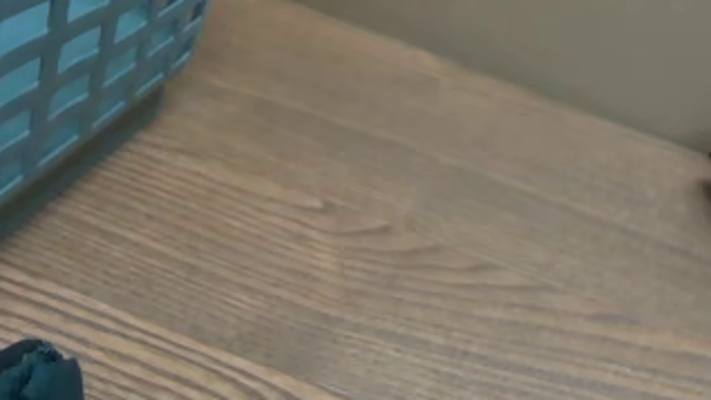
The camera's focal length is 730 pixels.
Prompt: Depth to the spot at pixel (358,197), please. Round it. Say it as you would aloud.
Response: forty-two centimetres

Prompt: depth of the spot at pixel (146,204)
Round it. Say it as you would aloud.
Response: thirty-eight centimetres

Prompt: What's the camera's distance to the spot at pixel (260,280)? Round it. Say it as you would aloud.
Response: thirty-five centimetres

